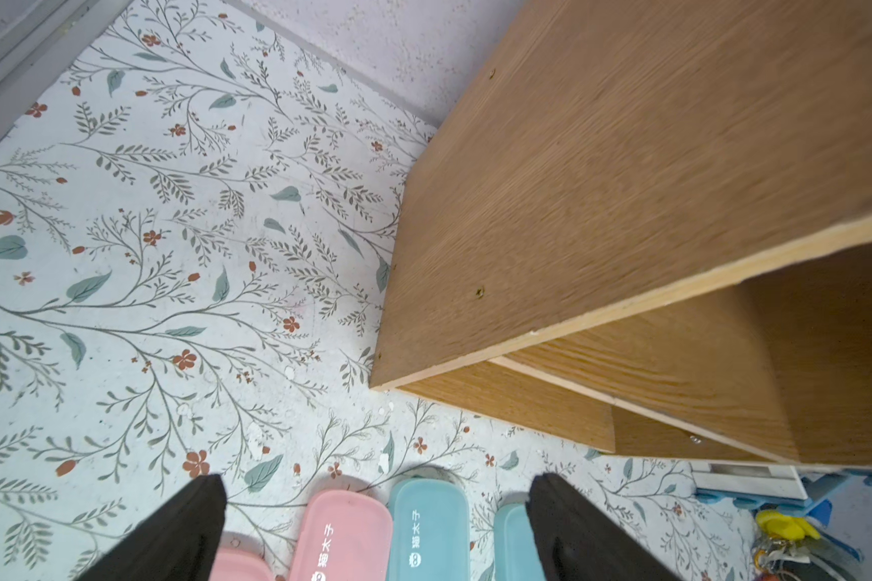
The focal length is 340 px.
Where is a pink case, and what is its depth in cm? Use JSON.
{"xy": [340, 560], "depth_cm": 25.5}
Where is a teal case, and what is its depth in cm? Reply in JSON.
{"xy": [427, 577], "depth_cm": 27.3}
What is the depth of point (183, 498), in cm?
8.0
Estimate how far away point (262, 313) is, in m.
0.31
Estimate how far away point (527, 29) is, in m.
0.24
